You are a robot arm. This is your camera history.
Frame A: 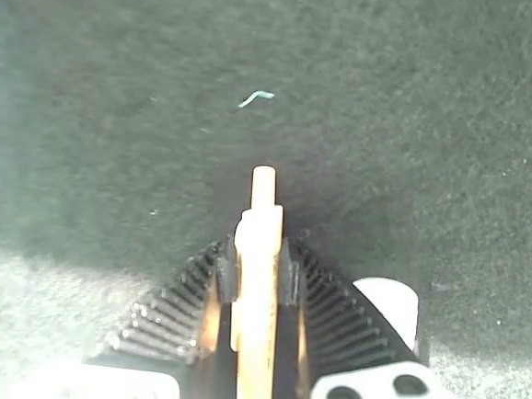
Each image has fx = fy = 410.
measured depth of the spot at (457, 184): 12.6 centimetres
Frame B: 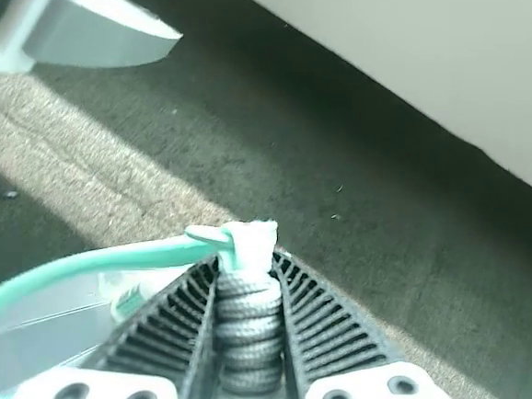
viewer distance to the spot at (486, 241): 43.6 centimetres
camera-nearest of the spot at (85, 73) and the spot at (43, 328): the spot at (43, 328)
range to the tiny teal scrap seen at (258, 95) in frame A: 12.0 centimetres
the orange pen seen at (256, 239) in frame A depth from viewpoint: 12.1 centimetres
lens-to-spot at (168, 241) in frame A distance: 13.5 centimetres
